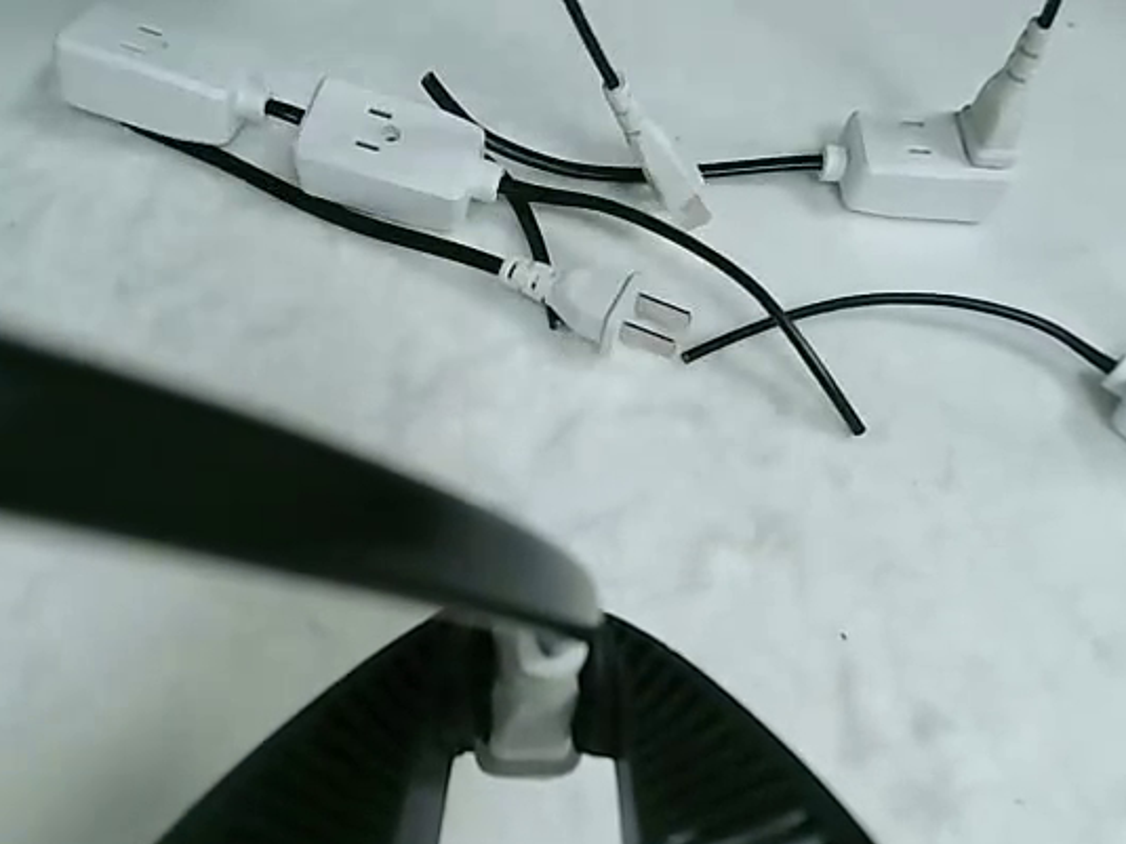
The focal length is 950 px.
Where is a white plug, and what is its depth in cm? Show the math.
Location: (605, 306)
Opposite edges: (589, 342), (598, 267)
Size in the image = √((598 − 589)² + (342 − 267)²) = 76 px
Real size ≈ 2.2 cm
Distance = focal length × real size / size in the image = 950 × 2.2 / 76 = 27.5 cm
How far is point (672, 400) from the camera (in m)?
0.26
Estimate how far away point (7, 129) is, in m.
0.29
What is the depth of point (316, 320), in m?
0.27
